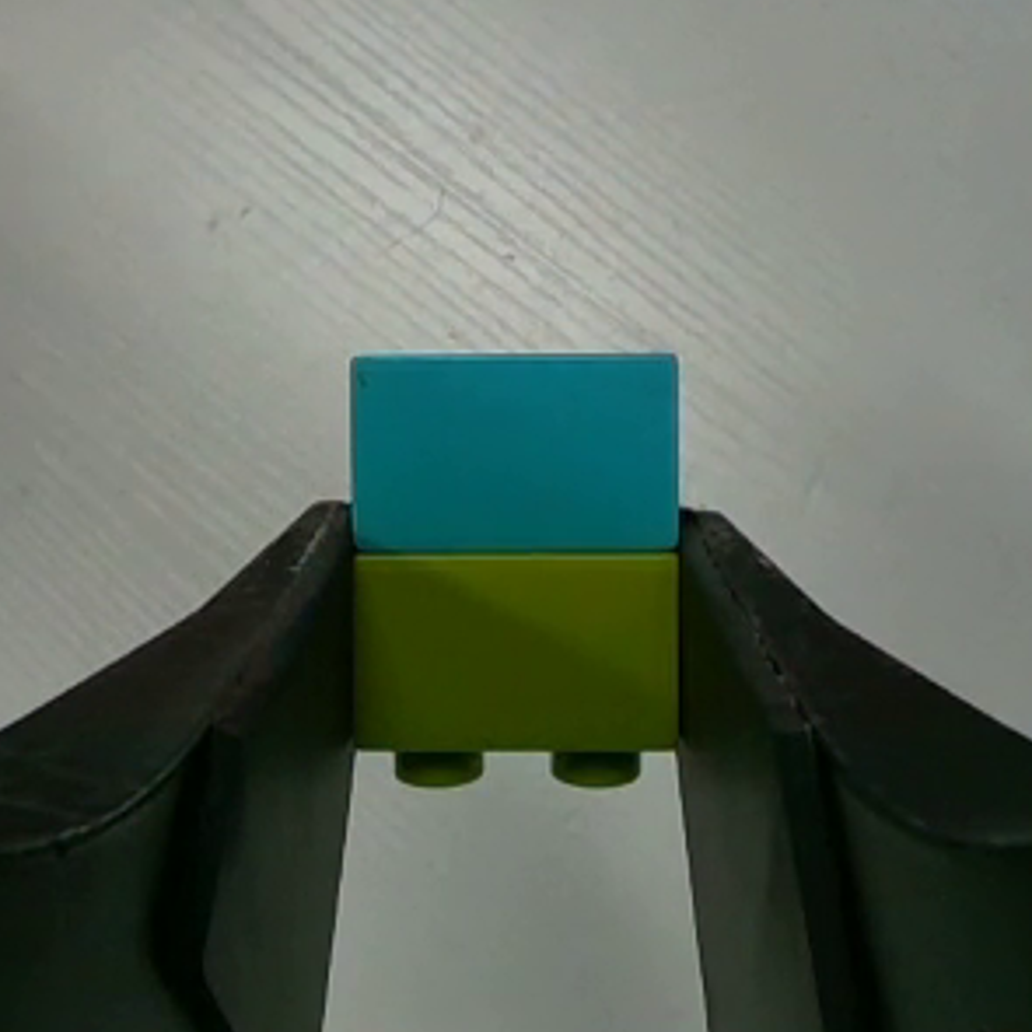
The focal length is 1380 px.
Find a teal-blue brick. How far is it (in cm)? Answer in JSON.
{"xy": [481, 453], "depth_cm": 13.3}
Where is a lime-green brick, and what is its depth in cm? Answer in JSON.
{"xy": [481, 648], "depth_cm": 13.1}
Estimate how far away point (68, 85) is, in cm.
30.9
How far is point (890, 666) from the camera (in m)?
0.098
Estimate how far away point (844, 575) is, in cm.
26.8
